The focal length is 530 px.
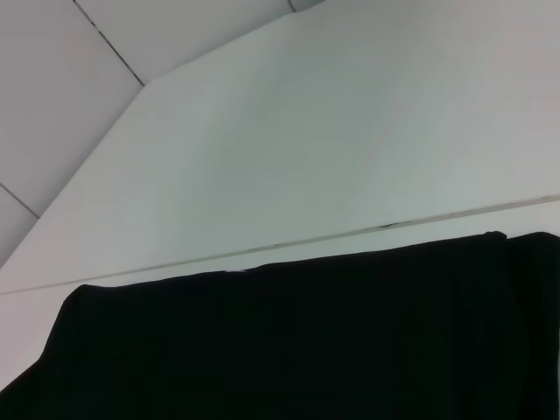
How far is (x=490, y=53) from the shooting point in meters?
0.522

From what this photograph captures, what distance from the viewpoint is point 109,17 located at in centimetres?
104.3

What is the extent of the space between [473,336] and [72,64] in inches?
37.49

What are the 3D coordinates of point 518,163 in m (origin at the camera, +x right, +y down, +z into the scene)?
(0.174, -0.037, 0.398)

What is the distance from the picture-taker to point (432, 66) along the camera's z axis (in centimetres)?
56.4

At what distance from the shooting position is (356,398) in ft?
1.064

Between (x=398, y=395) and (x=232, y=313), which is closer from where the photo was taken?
(x=398, y=395)

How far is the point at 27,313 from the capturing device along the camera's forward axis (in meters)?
0.686

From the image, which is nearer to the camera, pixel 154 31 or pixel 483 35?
pixel 483 35

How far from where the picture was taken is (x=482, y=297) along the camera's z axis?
1.067 feet

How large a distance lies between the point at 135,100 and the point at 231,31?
268 millimetres

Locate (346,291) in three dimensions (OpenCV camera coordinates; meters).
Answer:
(0.045, 0.059, 0.392)

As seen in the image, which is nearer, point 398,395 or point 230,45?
point 398,395

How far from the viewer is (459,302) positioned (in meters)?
0.331

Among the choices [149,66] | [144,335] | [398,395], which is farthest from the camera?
[149,66]

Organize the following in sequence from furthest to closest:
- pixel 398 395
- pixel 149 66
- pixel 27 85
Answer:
pixel 149 66 > pixel 27 85 > pixel 398 395

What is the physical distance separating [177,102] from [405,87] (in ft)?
1.701

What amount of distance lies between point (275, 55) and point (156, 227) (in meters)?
0.362

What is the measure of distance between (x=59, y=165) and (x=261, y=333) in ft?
2.396

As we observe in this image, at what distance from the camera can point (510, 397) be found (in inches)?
10.85

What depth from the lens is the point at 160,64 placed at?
1109mm

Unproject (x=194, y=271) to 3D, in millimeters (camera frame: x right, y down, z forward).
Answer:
(-92, 60, 538)

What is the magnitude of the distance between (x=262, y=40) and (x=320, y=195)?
0.518 meters
